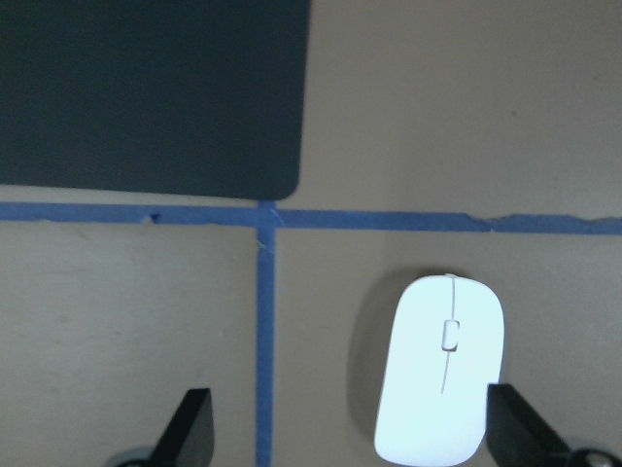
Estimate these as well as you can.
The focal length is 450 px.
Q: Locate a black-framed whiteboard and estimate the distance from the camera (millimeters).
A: no black-framed whiteboard in this image
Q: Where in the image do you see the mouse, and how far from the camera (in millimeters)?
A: (x=441, y=370), 227 mm
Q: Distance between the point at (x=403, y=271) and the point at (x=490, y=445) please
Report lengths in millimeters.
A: 107
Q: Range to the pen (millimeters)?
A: no pen in view
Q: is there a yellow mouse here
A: no
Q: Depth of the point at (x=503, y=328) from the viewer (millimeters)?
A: 245
